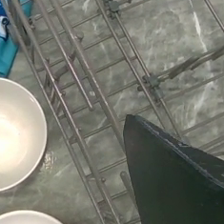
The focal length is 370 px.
the surface at (211, 63) depth (cm):
49.2
Euclidean distance the surface at (16, 213) to the surface at (161, 107) (cm):
21.3
the surface at (193, 187) distance from lens (cm):
9.5
estimated depth of the surface at (161, 107) (cm):
47.0
the surface at (169, 18) → the surface at (193, 187) length (cm):
42.7
the surface at (130, 96) range from camera (cm):
46.4
the surface at (73, 1) z-depth (cm):
47.7
shallower of the surface at (169, 18) and the surface at (16, 213):
surface at (16, 213)
